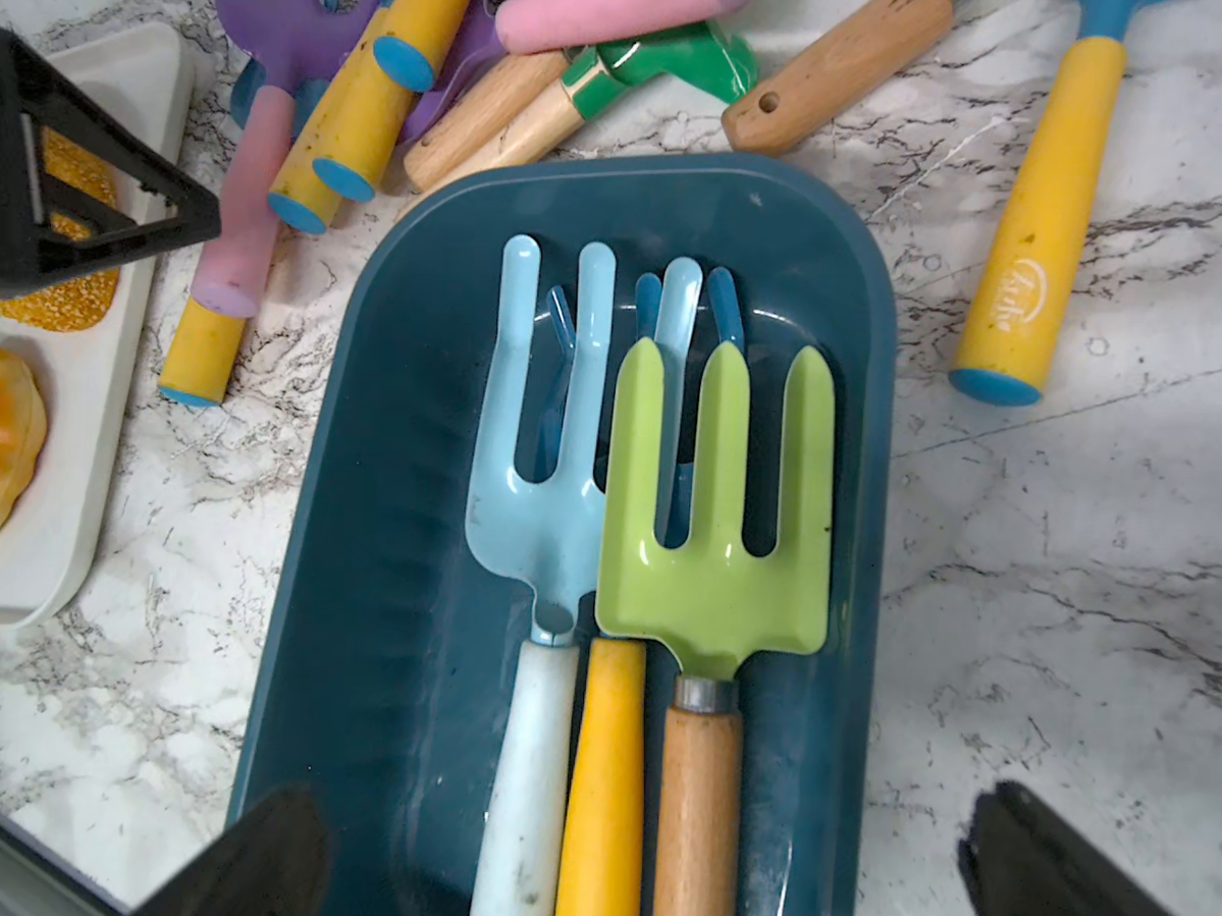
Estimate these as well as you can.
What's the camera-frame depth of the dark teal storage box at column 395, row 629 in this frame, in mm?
The camera is separated from the dark teal storage box at column 395, row 629 by 236 millimetres.

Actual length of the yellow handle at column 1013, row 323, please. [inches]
Along its longest axis, the yellow handle at column 1013, row 323 measures 4.2 inches.

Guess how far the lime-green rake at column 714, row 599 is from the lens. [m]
The depth of the lime-green rake at column 714, row 599 is 0.208 metres.

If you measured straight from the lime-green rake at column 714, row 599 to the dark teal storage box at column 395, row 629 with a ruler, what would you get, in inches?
Measured in 3D, the distance from the lime-green rake at column 714, row 599 to the dark teal storage box at column 395, row 629 is 4.4 inches.

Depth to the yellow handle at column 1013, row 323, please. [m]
The yellow handle at column 1013, row 323 has a depth from the camera of 0.192 metres.

